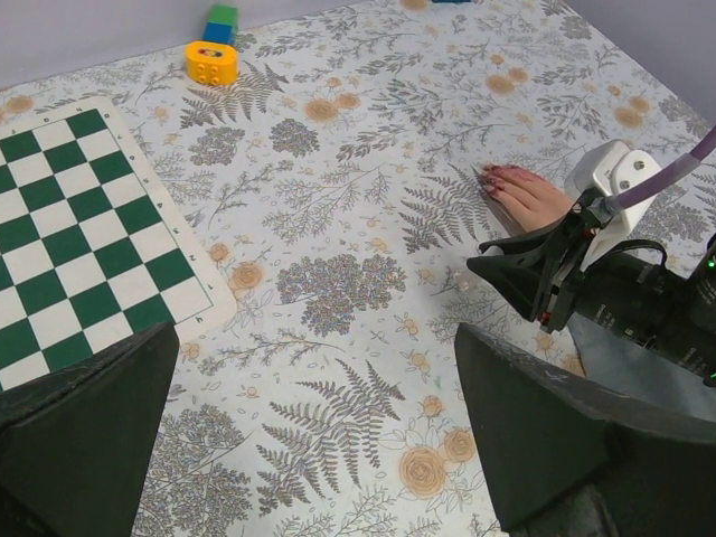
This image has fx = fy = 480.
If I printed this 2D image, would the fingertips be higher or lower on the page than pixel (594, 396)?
Higher.
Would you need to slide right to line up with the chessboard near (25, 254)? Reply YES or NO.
NO.
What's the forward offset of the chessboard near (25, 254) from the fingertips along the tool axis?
About 8.9in.
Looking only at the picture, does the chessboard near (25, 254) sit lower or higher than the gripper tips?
Higher.
